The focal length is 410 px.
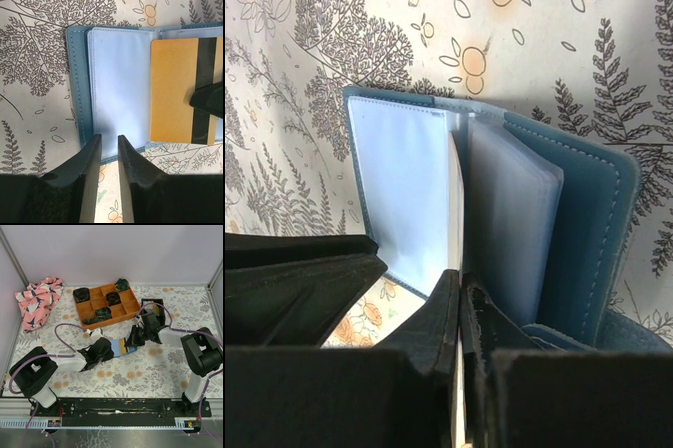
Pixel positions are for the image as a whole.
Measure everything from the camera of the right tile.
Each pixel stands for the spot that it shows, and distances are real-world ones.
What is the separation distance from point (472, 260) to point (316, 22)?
144 mm

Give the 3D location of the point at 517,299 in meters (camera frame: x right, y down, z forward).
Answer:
(0.022, 0.024, 0.127)

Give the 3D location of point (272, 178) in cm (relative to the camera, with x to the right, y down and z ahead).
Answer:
(-12.9, -3.3, 30.0)

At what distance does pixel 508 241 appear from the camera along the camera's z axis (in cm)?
12.7

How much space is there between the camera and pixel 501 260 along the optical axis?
0.133 meters

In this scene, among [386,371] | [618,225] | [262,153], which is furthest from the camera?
[262,153]

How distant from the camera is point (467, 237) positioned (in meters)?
0.153

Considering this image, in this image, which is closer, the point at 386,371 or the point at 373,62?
the point at 386,371

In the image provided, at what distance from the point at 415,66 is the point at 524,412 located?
6.21 inches

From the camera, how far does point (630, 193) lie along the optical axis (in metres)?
0.102

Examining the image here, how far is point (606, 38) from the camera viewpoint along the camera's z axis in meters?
0.112

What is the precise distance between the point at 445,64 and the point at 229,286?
0.125m

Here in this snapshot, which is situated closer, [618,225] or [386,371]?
[386,371]

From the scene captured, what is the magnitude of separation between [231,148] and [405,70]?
0.231 m

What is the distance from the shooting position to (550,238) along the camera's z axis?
11.2cm

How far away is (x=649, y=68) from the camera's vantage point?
10.6cm

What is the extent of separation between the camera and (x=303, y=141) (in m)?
0.250
